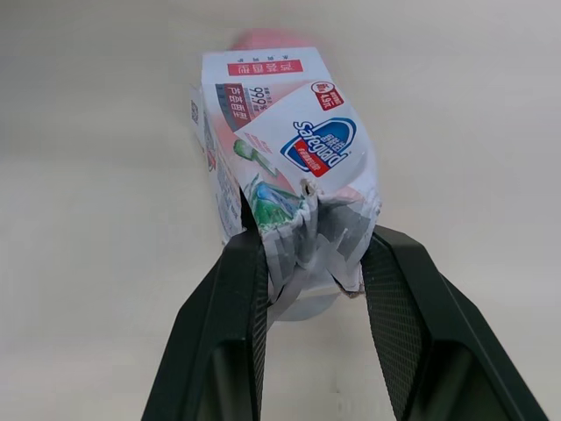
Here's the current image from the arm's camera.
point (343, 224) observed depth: 82 mm
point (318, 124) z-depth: 109 mm
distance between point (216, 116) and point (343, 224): 66 mm
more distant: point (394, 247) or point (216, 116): point (216, 116)
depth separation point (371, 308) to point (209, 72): 47 mm
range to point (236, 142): 110 mm
